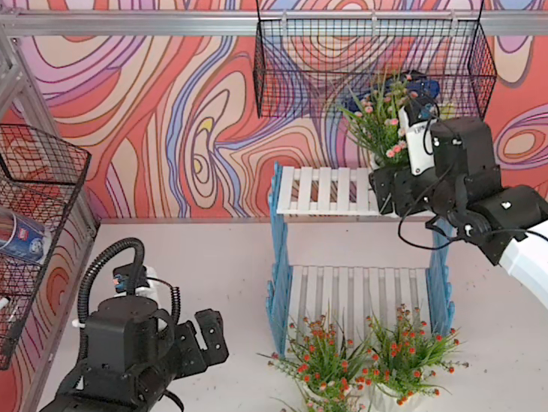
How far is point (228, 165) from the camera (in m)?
1.154
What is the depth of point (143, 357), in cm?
54.1
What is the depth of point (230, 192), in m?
1.209
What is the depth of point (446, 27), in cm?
89.9
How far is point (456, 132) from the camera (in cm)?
59.5
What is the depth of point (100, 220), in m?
1.252
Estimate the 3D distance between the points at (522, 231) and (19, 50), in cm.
88.5
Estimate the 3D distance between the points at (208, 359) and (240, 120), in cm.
59.0
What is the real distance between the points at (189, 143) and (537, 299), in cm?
79.3
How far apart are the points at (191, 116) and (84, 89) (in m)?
0.195
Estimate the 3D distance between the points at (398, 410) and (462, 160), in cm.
46.5
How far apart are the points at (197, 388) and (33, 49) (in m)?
0.653
